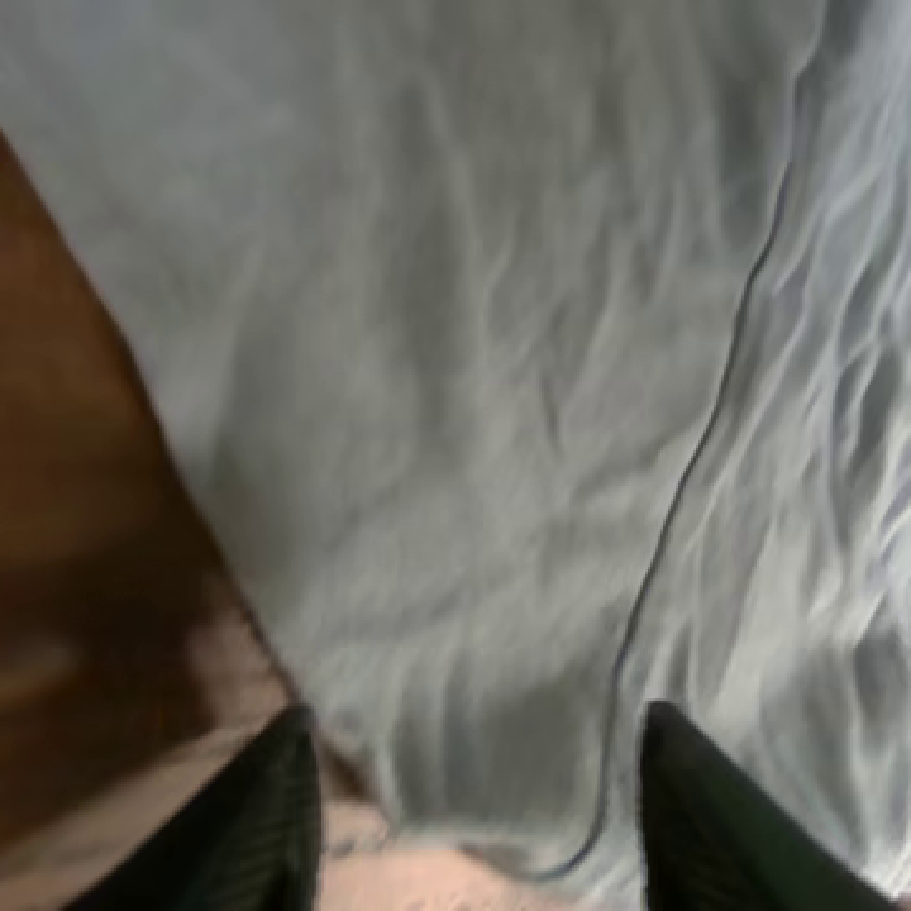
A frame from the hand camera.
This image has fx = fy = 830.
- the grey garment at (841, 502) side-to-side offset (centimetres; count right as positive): 8.9
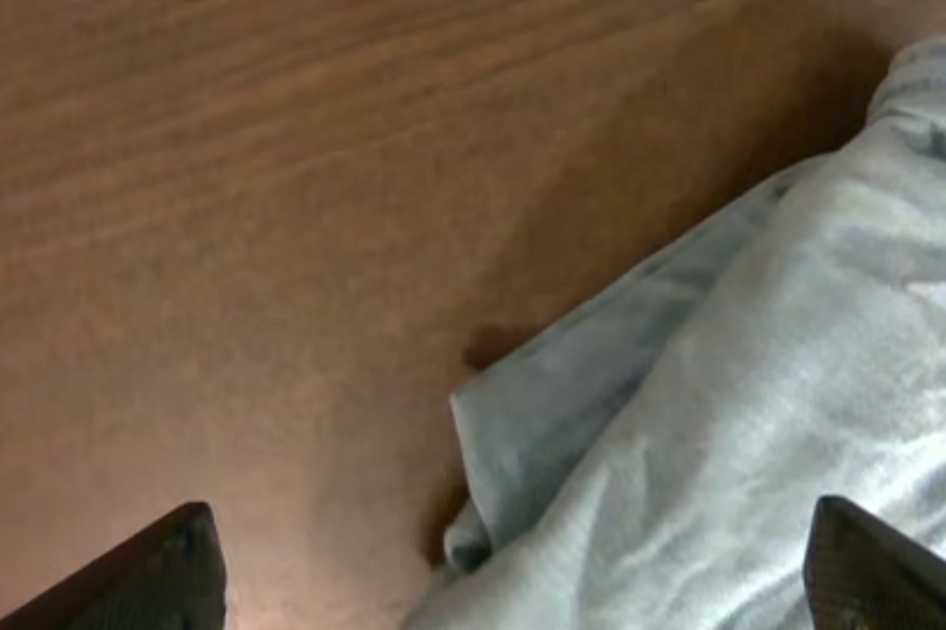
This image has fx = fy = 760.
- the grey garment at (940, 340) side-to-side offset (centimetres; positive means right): 9.3
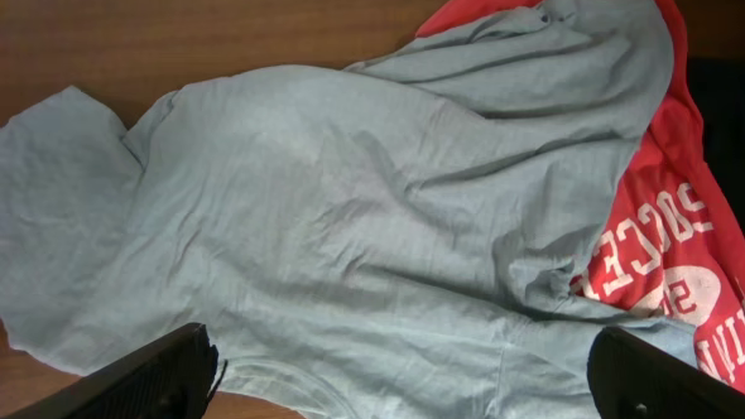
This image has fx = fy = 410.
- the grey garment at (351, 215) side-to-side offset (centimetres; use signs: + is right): -5.0
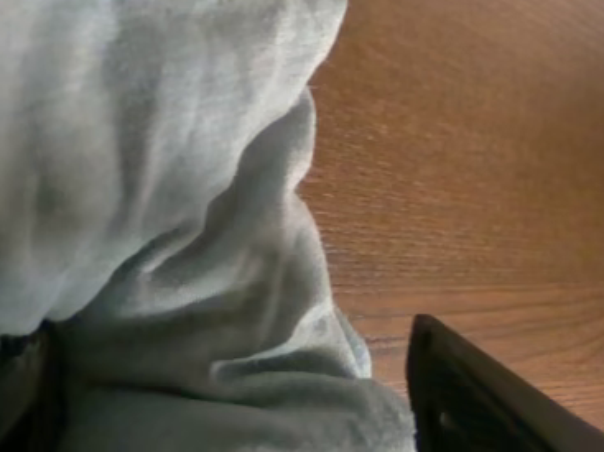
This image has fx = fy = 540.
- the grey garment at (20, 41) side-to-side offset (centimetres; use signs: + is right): -2.9
